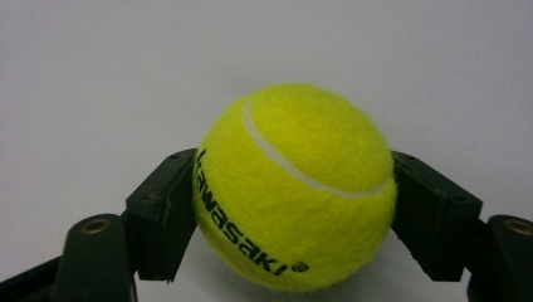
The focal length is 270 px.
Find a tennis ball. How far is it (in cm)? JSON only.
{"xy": [294, 185], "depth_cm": 6.6}
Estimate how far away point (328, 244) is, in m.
0.07
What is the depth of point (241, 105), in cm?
7.8
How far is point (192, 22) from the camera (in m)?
0.18
